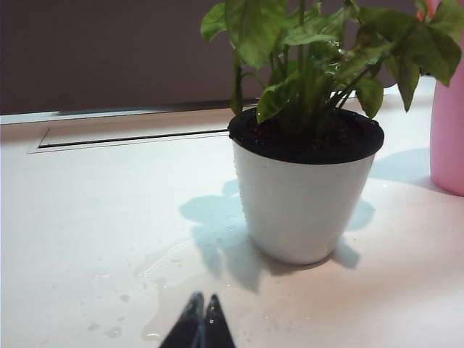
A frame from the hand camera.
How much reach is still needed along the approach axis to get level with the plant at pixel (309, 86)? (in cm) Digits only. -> 20.3
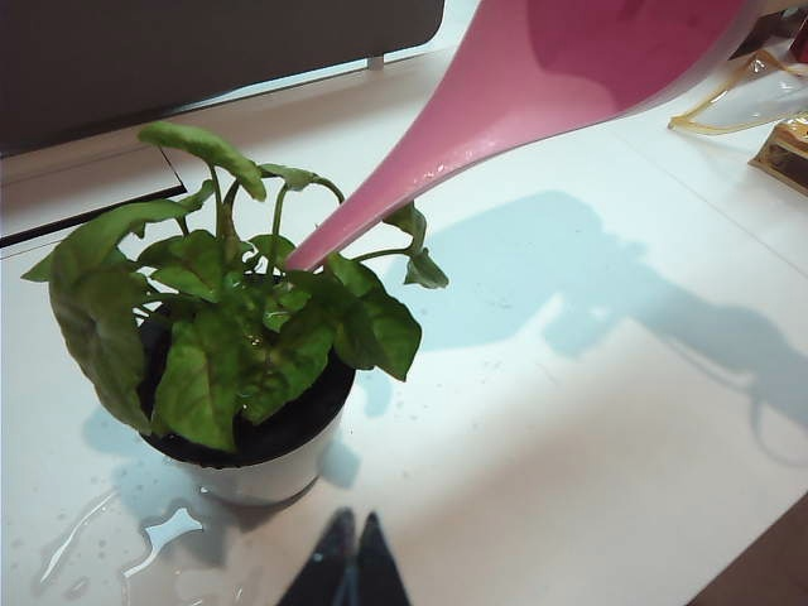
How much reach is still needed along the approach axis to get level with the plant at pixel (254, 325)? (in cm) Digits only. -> 16.0
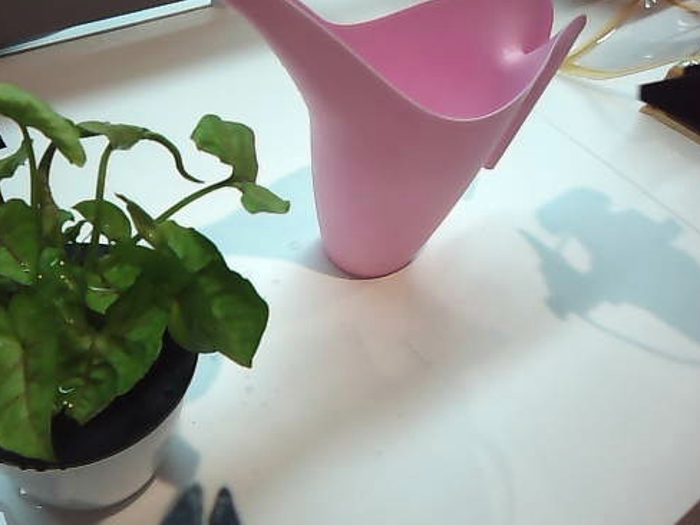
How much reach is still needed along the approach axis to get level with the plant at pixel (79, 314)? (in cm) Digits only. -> 15.1
